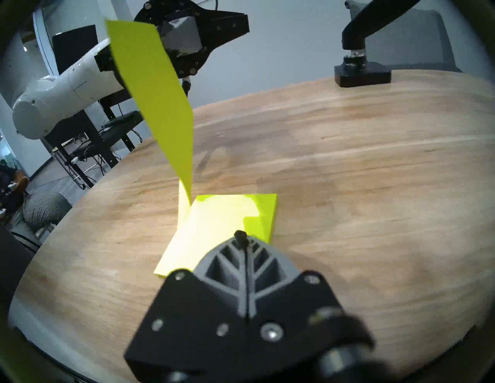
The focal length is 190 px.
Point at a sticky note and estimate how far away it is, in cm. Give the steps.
Pixel: (215, 217)
Edges: (170, 241), (276, 203)
Span in the image = √((276 - 170)² + (241 - 203)²) = 113 px
True span ≈ 8.7 cm
Distance = focal length × true span / span in the image = 190 × 8.7 / 113 = 14.6 cm
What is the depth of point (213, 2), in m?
1.171
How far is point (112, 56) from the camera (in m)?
0.146
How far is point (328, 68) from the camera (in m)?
1.346
